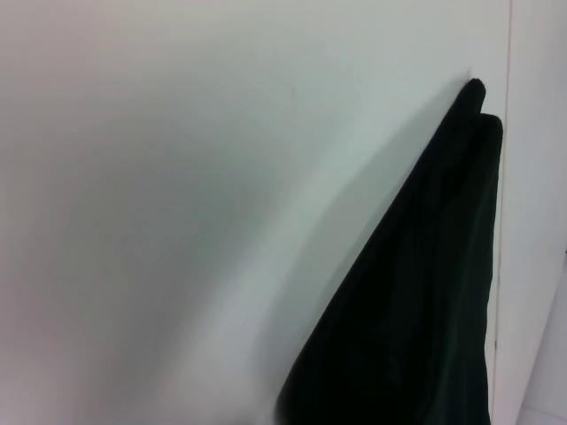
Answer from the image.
The shirt seen at x=416, y=310 sits 20.6 cm from the camera.
The surface at x=151, y=27 sits 11.1 cm from the camera.
The surface at x=267, y=284 sits 16.8 cm from the camera.
The surface at x=540, y=34 sits 47.4 cm from the camera.
The surface at x=533, y=168 sits 58.7 cm from the camera.
The surface at x=90, y=348 sits 11.3 cm from the camera.
